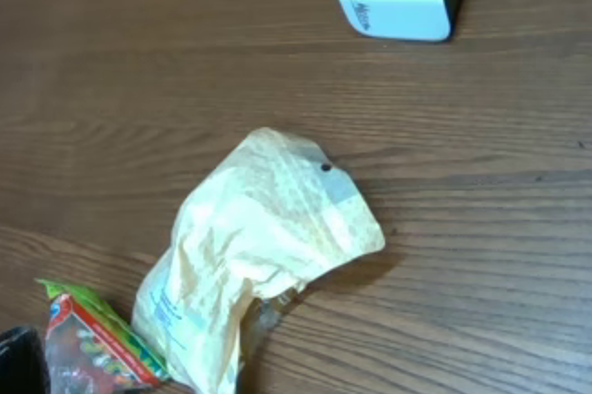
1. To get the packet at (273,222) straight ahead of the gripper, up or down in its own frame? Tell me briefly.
It's down.
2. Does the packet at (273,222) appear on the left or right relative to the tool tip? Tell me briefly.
That's left.
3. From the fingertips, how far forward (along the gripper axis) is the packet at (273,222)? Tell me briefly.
Around 0.267 m to go.
